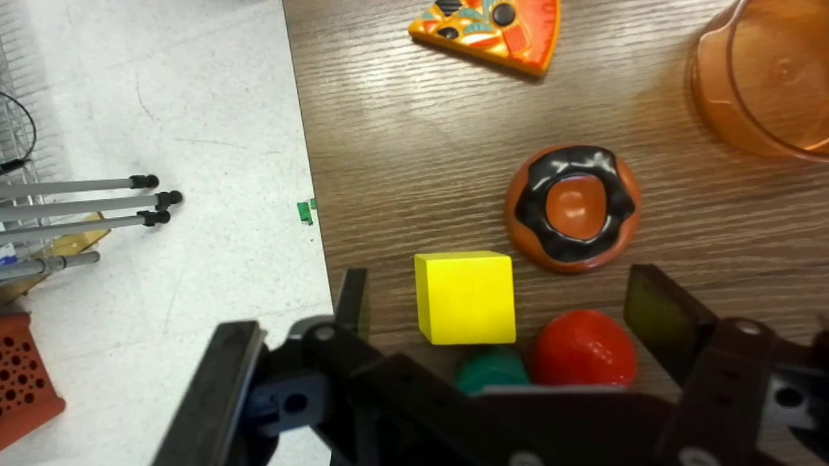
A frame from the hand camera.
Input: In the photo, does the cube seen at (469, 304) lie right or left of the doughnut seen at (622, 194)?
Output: left
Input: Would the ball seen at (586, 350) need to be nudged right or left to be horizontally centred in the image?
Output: left
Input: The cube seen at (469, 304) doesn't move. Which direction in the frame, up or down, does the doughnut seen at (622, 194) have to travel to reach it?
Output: down
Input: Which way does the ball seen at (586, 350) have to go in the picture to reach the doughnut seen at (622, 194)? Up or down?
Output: up
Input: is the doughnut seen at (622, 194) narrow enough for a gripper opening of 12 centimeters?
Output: yes
